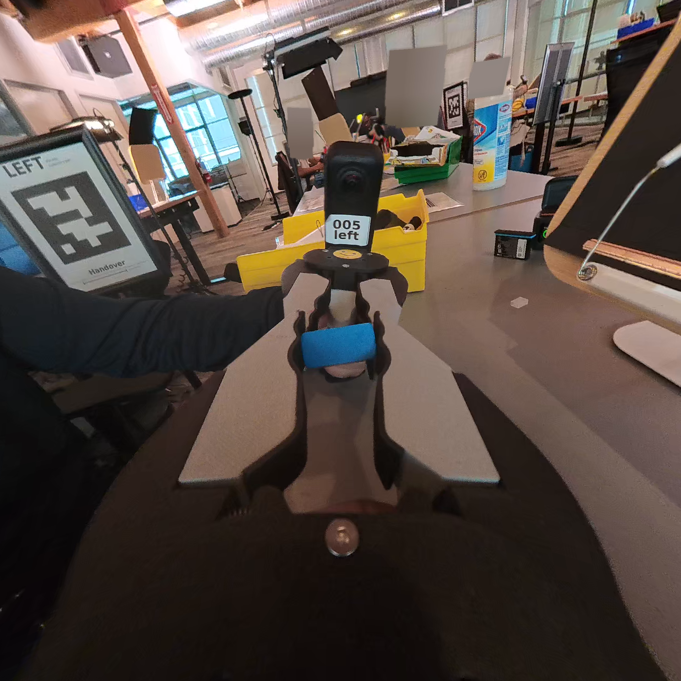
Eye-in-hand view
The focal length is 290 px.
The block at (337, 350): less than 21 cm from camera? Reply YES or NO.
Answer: YES
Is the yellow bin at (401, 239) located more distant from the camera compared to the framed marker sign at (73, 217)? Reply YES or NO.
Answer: NO
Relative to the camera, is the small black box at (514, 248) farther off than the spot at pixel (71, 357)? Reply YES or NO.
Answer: YES
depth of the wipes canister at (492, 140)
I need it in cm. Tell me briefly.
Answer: The camera is 71.6 cm from the wipes canister at (492, 140).
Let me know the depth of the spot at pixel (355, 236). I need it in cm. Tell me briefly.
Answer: The camera is 25.8 cm from the spot at pixel (355, 236).
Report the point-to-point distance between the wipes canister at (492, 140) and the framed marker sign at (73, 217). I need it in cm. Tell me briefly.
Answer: About 98.3 cm, straight-line.
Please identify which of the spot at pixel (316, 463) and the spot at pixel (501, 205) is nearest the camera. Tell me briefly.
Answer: That's the spot at pixel (316, 463).
